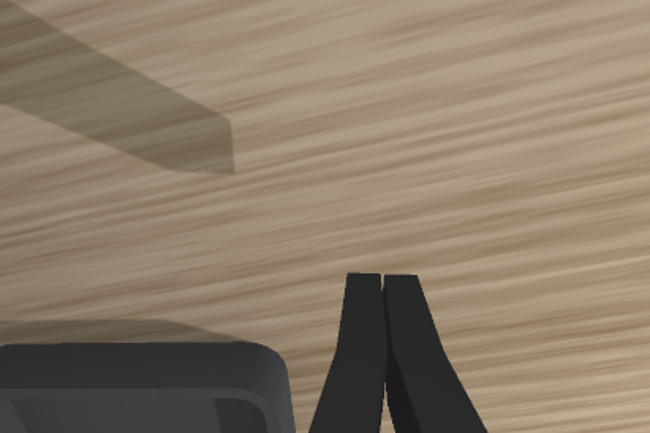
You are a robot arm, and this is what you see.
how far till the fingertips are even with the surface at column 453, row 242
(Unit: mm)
36 millimeters forward.
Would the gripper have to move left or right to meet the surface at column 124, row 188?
It's left for the surface at column 124, row 188.
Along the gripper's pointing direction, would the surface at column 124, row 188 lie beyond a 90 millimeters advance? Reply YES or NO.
NO.
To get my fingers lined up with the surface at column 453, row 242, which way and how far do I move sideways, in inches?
About 1.1 inches to the right, I think.
